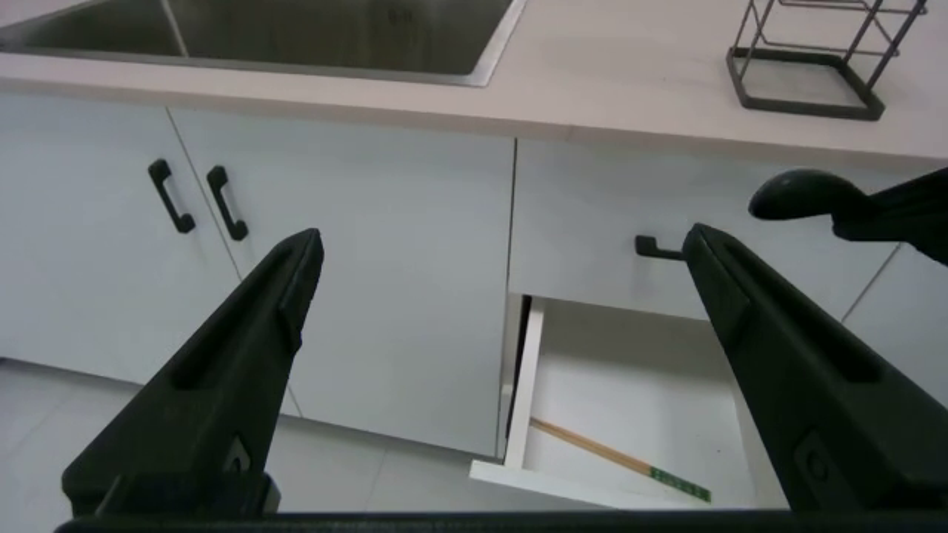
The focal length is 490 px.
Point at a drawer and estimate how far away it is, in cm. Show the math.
Location: (600, 194)
Edge pixels: (513, 218), (888, 255)
Size in the image = √((888 − 513)² + (255 − 218)²) = 377 px
Real size ≈ 37.2 cm
Depth = focal length × real size / size in the image = 490 × 37.2 / 377 = 48.4 cm
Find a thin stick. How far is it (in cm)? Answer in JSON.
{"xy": [584, 443], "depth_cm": 65.1}
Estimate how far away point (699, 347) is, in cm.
75.6
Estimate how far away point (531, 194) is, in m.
0.510
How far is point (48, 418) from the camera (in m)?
1.035
